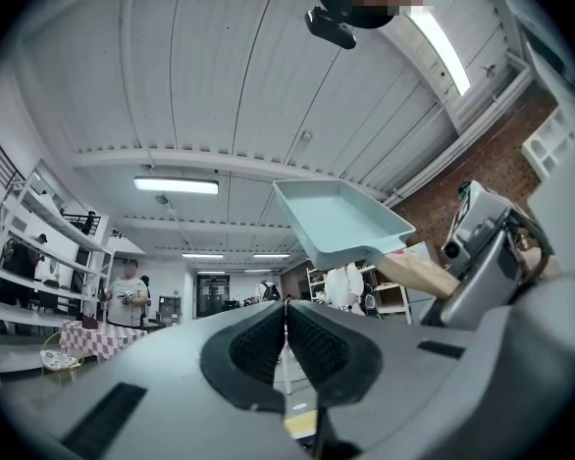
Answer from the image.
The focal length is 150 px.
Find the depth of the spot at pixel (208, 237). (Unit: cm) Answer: ~389.0 cm
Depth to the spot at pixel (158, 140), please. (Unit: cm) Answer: ~131.1 cm
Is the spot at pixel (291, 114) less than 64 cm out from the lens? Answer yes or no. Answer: No
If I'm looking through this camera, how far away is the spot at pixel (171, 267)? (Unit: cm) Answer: ~437.3 cm
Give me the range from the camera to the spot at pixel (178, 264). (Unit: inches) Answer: ~177.8 in
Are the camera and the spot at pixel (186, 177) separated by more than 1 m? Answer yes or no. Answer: Yes
